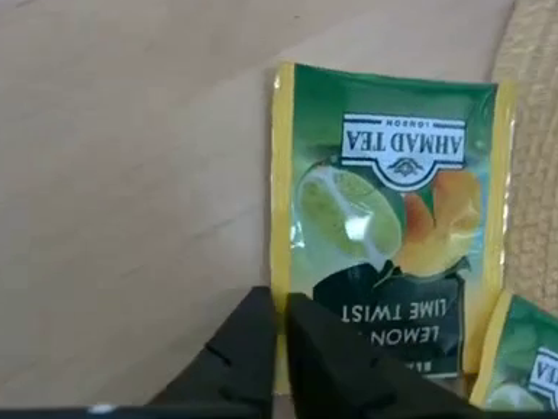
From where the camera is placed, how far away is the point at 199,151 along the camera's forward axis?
0.308 feet

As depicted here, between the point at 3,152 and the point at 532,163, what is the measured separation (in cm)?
11.9

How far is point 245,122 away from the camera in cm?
9.7

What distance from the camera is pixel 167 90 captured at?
0.091 meters

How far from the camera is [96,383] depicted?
8.8 cm

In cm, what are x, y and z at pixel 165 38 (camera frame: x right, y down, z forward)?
(-2.2, -3.3, 9.1)

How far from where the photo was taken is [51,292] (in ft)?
0.279

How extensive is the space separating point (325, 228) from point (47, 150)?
0.058m

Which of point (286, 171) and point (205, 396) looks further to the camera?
point (286, 171)

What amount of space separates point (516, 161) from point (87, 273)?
103mm

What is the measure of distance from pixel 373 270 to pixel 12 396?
7.8 cm

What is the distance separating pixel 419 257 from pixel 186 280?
53mm

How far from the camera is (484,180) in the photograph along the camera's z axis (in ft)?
0.378

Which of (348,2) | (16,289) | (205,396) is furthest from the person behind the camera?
(348,2)

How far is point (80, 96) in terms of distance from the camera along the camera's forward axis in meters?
0.086

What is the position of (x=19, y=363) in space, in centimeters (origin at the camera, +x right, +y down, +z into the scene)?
(-4.9, 2.9, 8.3)

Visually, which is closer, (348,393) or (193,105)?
(348,393)

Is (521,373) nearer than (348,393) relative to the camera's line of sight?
No

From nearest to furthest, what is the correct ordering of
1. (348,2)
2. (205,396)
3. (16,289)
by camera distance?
(205,396)
(16,289)
(348,2)

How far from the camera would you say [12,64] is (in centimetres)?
8.1

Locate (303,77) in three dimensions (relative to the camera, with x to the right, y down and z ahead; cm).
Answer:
(0.5, -2.8, 10.1)

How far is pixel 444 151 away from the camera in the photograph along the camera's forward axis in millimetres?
112

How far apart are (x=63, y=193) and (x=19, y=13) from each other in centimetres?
3.3
